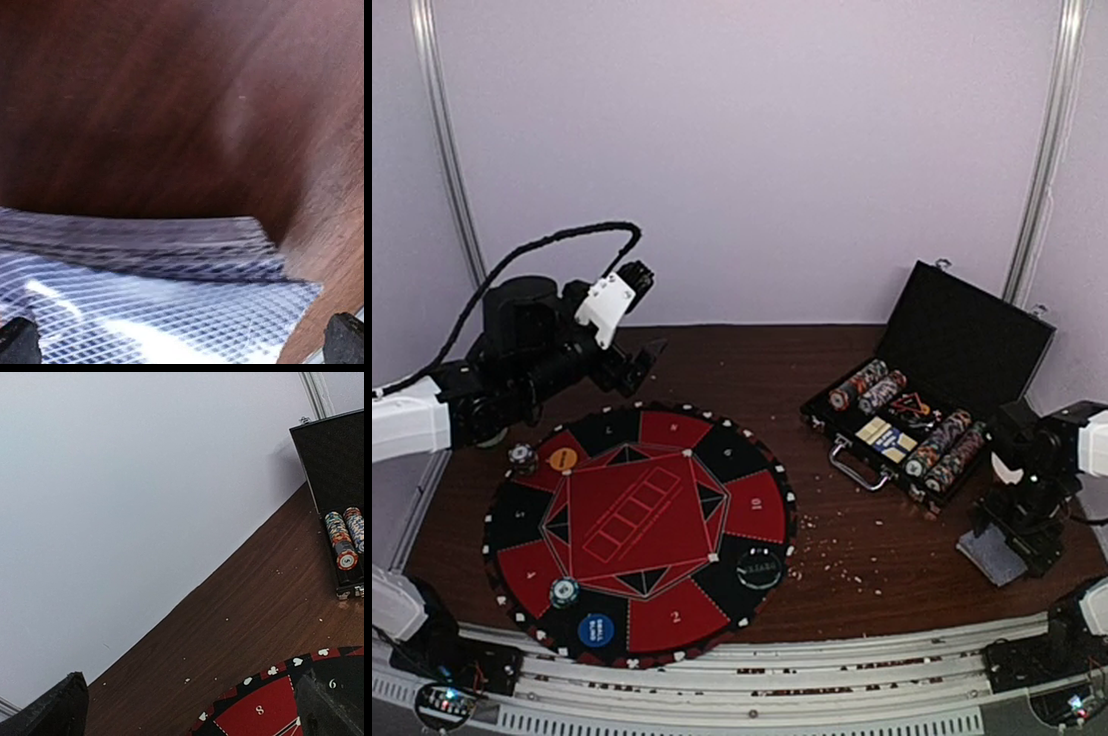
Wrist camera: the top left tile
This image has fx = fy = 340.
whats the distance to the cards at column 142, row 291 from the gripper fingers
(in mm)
I'd put it at 24 millimeters.
